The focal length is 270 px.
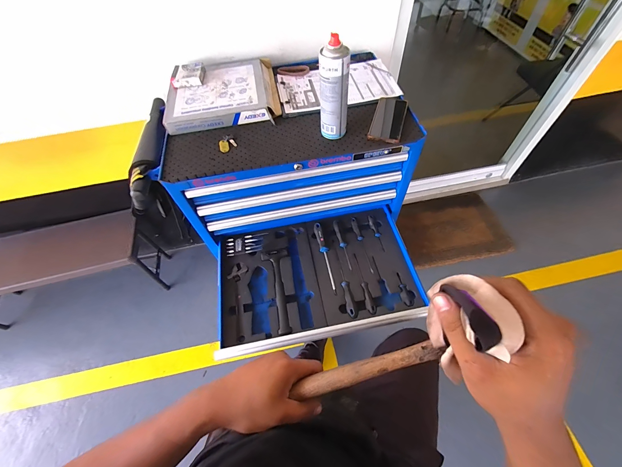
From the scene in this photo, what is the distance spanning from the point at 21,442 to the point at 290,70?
1.881 metres

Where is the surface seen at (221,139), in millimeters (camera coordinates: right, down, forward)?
(-236, -245, 712)

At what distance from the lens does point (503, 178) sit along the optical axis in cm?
176.3

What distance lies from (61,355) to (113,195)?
0.954 m

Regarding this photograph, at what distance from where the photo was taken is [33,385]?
4.128 feet

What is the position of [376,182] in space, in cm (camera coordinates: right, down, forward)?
(20.2, -15.6, 83.6)

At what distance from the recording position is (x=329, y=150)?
0.683 m

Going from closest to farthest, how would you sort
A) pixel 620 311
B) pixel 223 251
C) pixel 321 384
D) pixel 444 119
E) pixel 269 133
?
pixel 321 384 → pixel 269 133 → pixel 223 251 → pixel 620 311 → pixel 444 119

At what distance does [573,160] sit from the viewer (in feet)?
6.619

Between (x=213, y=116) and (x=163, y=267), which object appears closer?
(x=213, y=116)

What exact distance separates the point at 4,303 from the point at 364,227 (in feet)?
6.135

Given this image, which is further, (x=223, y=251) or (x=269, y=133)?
(x=223, y=251)

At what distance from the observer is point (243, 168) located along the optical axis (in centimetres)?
66.6

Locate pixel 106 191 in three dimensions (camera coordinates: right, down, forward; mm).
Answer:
(-973, -200, 1292)

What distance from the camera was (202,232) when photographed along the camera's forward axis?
838 millimetres

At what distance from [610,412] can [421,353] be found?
6.701ft

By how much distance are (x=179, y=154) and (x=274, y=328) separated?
0.526 m

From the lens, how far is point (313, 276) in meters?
0.847

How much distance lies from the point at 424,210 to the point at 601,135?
4.584ft

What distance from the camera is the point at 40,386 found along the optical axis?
1275 mm

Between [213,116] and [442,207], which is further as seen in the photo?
[442,207]

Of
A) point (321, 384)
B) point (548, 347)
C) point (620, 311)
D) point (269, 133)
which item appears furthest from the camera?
point (620, 311)

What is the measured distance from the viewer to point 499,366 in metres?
0.201
